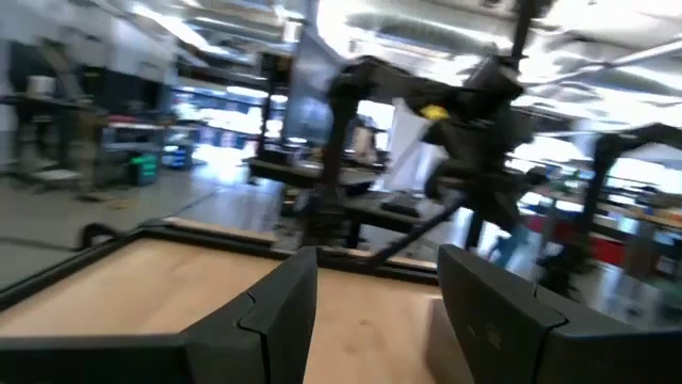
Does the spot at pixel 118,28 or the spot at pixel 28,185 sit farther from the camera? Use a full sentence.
Between the spot at pixel 118,28 and the spot at pixel 28,185, the object deeper in the scene is the spot at pixel 118,28.
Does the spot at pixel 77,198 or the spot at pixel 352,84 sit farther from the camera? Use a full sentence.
Between the spot at pixel 77,198 and the spot at pixel 352,84, the object deeper in the scene is the spot at pixel 77,198.
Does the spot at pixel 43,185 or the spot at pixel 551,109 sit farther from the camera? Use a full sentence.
Between the spot at pixel 43,185 and the spot at pixel 551,109, the object deeper in the scene is the spot at pixel 551,109.
